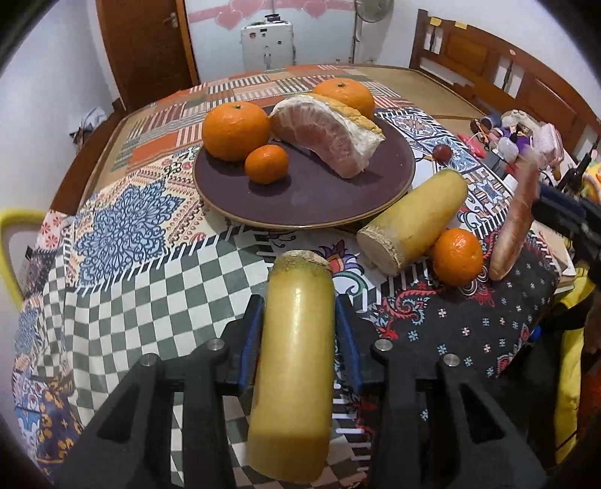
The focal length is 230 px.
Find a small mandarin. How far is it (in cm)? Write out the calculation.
Location: (267, 163)
Endpoints: (245, 174), (287, 155)
Size in pixels = sqrt((287 - 245)**2 + (174 - 155)**2) = 46 px
Physical size ~ 3.4 cm
Distance from the camera = focal length * physical size / size in pixels = 230 * 3.4 / 46 = 17.0 cm
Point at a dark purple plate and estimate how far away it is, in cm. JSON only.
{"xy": [319, 195], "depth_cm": 17.0}
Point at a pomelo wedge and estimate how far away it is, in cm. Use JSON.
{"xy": [326, 135], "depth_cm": 16.7}
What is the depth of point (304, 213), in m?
0.15
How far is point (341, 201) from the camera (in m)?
0.16
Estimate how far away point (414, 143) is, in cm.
23.2
